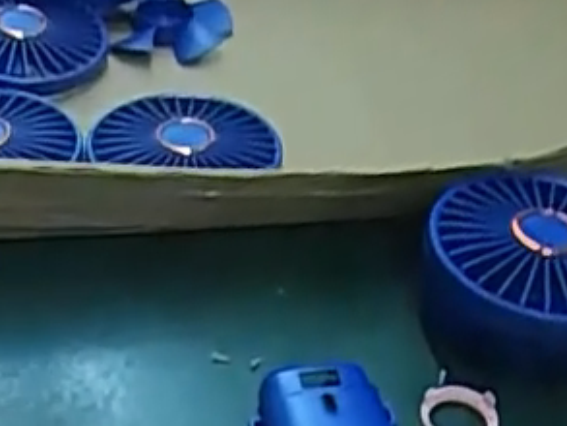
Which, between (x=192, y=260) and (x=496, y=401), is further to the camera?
(x=192, y=260)

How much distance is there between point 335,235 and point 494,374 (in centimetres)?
10.2

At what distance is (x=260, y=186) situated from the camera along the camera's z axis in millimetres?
438

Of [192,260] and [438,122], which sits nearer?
[192,260]

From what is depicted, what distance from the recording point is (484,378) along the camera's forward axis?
1.356 ft

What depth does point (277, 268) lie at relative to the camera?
0.465 metres

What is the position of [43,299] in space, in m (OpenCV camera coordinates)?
(-0.097, 0.035, 0.444)

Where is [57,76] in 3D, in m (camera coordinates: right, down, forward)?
(-0.112, -0.068, 0.547)

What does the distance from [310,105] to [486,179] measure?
0.775 ft

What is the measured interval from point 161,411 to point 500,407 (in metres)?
0.125

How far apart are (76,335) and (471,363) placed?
6.02 inches

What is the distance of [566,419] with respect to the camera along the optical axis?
0.408 metres

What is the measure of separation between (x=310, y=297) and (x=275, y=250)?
1.31 inches

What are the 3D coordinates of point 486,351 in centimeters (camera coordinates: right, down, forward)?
(7.5, 5.1, 40.9)

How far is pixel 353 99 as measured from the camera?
68.7 cm

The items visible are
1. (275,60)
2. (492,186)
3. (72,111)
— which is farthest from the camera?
(275,60)

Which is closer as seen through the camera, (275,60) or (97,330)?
(97,330)

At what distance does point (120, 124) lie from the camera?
1.646ft

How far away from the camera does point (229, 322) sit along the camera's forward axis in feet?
1.435

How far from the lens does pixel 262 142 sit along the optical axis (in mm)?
505

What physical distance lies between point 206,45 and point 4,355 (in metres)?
0.228

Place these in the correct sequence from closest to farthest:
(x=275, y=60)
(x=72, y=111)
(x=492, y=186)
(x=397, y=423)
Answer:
(x=397, y=423), (x=492, y=186), (x=72, y=111), (x=275, y=60)

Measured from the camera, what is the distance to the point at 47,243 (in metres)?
0.459
